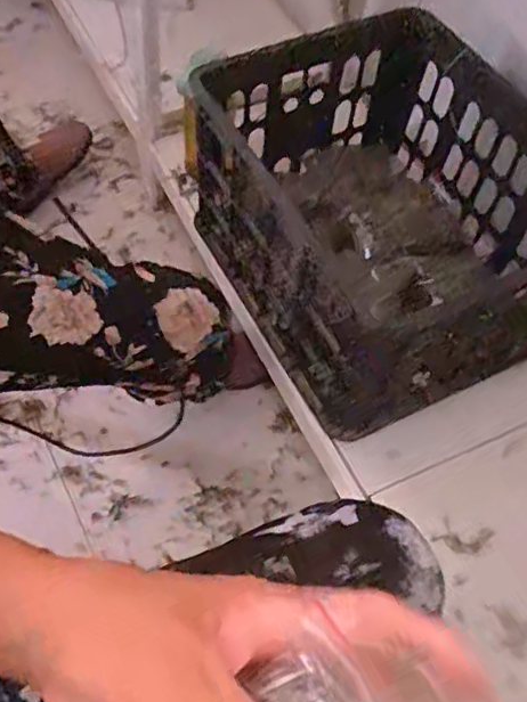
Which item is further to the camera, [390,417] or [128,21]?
[128,21]

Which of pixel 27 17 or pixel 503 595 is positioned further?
pixel 27 17

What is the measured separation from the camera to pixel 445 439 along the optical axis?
866mm

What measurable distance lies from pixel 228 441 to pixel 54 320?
50.1 centimetres

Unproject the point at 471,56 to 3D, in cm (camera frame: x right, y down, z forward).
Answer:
(29.0, -41.3, 99.5)

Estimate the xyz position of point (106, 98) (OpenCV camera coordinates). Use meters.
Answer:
(-0.325, -0.521, 1.411)

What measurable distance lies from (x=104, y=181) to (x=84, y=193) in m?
0.043

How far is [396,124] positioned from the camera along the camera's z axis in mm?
1080

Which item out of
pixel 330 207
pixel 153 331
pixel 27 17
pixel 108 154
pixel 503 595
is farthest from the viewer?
pixel 27 17

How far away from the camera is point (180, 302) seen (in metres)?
0.624

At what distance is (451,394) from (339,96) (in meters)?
0.465

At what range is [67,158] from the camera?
129.0cm

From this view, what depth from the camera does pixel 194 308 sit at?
62.8cm

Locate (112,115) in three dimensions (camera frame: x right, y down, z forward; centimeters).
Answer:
(-31.4, -48.7, 141.5)

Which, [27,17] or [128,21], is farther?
[27,17]

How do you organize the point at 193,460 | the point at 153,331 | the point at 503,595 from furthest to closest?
1. the point at 193,460
2. the point at 503,595
3. the point at 153,331

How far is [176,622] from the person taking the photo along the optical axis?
215mm

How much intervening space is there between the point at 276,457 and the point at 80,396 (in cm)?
31.7

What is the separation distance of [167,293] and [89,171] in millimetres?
779

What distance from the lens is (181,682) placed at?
0.202 meters

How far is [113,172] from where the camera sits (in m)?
1.308

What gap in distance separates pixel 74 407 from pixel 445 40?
2.470 ft

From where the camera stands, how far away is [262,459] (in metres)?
1.010
